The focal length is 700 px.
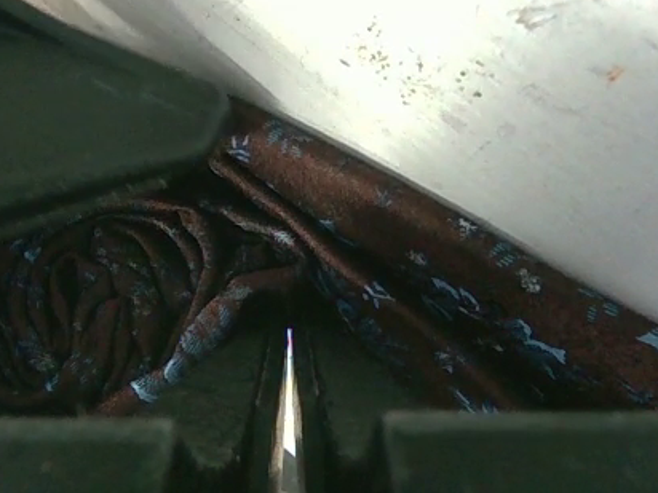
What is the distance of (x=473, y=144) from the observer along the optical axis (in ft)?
0.27

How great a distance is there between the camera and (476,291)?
97 millimetres

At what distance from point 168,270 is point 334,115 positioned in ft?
0.16

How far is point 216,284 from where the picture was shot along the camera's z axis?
4.82 inches

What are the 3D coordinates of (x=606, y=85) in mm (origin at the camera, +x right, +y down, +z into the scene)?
(26, -15, 64)

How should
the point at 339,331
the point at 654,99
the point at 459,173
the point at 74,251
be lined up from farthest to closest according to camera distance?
the point at 74,251, the point at 339,331, the point at 459,173, the point at 654,99

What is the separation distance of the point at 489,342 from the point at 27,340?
0.09 metres

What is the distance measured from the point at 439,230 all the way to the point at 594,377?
0.089 ft

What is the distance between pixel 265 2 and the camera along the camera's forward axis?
0.288 ft

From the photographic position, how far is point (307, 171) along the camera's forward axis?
0.10 metres

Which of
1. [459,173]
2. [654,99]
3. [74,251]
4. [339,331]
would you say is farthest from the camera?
[74,251]

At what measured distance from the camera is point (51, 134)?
9.1 cm

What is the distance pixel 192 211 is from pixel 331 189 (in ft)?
0.11

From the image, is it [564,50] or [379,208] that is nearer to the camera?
[564,50]

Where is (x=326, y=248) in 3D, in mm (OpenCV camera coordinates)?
(0, 0, 111)

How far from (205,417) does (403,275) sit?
4.0cm

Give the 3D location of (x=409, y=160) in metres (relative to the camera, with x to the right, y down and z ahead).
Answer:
(0.011, -0.012, 0.093)

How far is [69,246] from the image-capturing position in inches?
5.39

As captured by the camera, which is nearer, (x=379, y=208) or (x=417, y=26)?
(x=417, y=26)

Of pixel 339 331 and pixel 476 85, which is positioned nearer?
pixel 476 85

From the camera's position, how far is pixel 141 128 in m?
0.09

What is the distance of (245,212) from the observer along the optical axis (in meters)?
0.12

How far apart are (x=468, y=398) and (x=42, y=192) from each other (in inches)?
2.59
